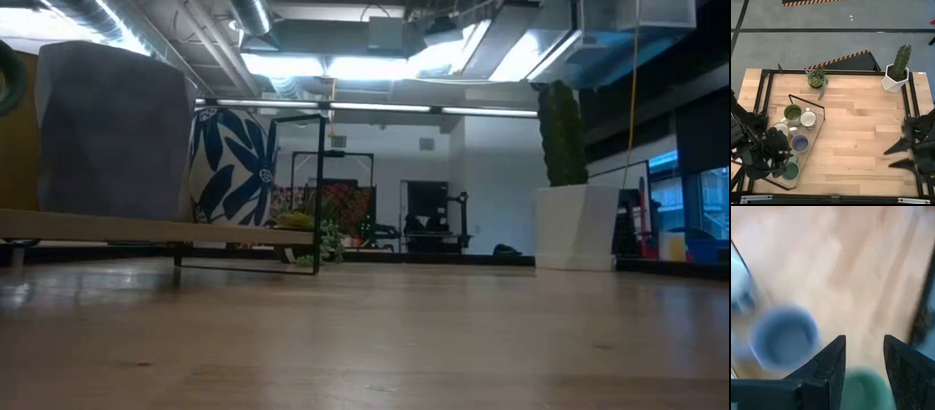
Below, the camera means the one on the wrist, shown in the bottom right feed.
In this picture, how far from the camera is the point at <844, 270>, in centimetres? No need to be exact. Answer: Depth: 47 centimetres.
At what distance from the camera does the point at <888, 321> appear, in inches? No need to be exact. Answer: It's 17 inches away.
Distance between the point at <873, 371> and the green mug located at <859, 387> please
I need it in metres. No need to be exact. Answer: It's about 0.07 metres.
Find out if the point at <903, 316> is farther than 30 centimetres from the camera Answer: yes
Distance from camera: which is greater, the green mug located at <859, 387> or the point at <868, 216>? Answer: Looks like the point at <868, 216>.
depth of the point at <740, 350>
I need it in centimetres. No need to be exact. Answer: About 34 centimetres from the camera.
